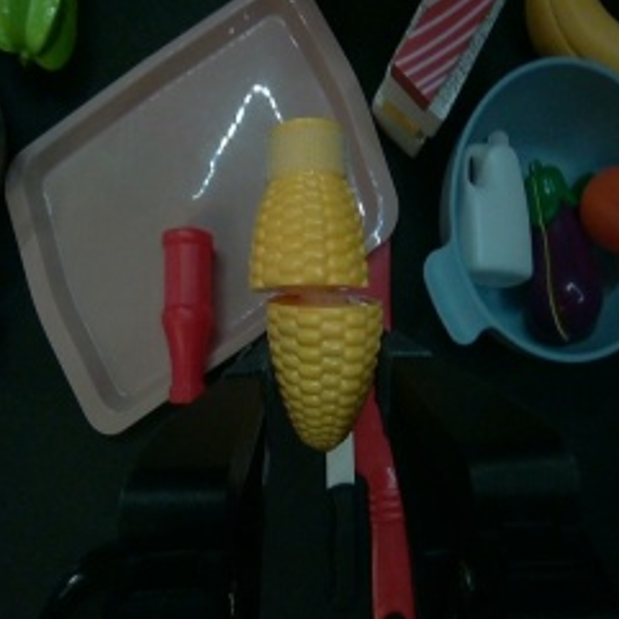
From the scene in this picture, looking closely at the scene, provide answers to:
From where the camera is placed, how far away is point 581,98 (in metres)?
0.24

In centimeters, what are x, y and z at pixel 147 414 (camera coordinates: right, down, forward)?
(-10.5, 5.1, 25.9)

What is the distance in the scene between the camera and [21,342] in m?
0.27

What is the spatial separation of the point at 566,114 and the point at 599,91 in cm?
1.9

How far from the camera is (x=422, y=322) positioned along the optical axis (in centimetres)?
26.2

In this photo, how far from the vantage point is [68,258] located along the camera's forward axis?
0.885 feet

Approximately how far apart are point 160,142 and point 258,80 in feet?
0.25

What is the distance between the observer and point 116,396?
25.7 cm

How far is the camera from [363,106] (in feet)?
0.89

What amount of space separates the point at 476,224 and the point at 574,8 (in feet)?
0.44

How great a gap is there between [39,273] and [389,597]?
26.7 cm

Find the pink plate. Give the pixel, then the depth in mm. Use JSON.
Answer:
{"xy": [129, 219], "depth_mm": 272}

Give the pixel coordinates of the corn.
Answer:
[314, 281]

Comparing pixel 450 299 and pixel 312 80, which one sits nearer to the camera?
pixel 450 299

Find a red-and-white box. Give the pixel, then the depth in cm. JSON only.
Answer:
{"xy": [445, 34], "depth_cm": 22.4}

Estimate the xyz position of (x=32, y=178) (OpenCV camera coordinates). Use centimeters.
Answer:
(-18.8, -6.7, 26.8)

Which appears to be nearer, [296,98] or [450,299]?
[450,299]

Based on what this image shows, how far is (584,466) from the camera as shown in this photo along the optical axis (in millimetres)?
252

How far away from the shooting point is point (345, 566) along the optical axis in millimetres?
246
